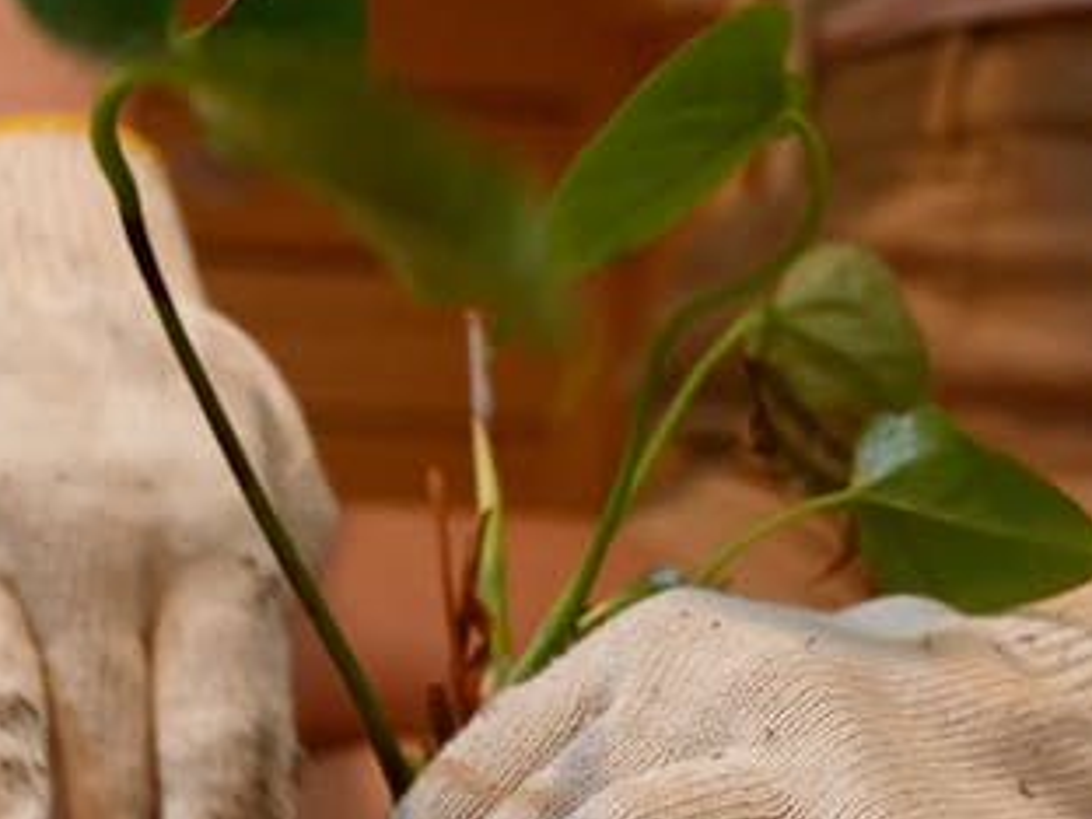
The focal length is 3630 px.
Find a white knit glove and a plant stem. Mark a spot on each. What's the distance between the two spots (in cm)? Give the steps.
White knit glove: at (40, 589), depth ≈ 71.8 cm
Plant stem: at (232, 439), depth ≈ 66.5 cm
Gap in the image plane ≈ 4.6 cm
Depth gap = 71.8 - 66.5 = 5.3 cm
Distance = sqrt(gap in the image plane^2 + depth gap^2) = sqrt(4.6^2 + 5.3^2) = 7.0 cm
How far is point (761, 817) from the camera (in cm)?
65.7
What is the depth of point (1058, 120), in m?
1.049
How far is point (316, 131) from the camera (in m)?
0.503
